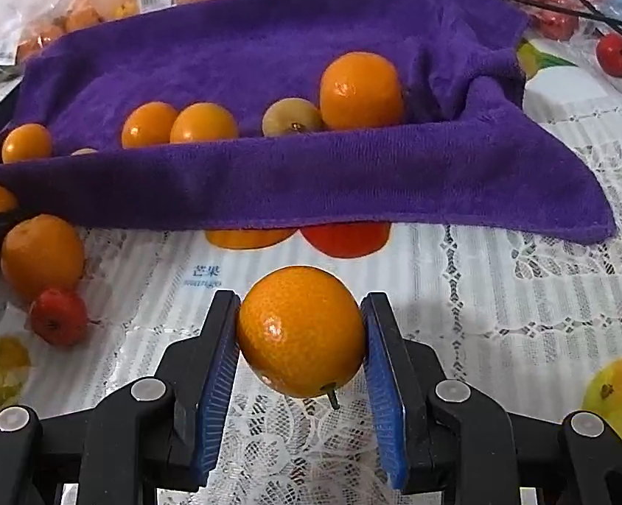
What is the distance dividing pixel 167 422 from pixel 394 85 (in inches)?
6.56

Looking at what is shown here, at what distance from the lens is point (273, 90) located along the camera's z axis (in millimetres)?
264

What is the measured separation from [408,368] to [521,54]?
250mm

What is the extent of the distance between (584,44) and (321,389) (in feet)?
0.960

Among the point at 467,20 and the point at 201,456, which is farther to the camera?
the point at 467,20

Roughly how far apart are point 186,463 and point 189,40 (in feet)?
1.132

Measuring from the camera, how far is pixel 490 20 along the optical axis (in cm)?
25.6

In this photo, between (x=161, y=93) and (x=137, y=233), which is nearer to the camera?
(x=137, y=233)

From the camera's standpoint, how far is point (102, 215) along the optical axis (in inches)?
8.08

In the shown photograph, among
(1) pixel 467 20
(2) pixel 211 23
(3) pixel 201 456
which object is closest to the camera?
(3) pixel 201 456

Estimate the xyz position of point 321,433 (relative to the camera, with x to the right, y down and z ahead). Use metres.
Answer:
(0.004, 0.057, 0.134)

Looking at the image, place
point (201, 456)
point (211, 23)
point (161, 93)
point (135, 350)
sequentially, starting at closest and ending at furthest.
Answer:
1. point (201, 456)
2. point (135, 350)
3. point (161, 93)
4. point (211, 23)

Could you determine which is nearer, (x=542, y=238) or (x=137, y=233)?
(x=542, y=238)

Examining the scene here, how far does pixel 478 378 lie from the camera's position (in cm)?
13.6

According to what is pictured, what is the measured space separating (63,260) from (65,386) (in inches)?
2.13

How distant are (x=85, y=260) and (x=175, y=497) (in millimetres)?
124

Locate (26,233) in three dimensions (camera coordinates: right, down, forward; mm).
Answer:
(-124, -4, 171)

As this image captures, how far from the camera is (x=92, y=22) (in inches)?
16.31

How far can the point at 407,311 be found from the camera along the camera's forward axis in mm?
158

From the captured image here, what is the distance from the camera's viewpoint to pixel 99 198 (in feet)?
0.654

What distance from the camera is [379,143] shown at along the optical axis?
163mm

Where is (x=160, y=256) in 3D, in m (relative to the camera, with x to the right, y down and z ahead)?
(-0.067, 0.003, 0.196)

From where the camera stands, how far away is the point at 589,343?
0.133 metres
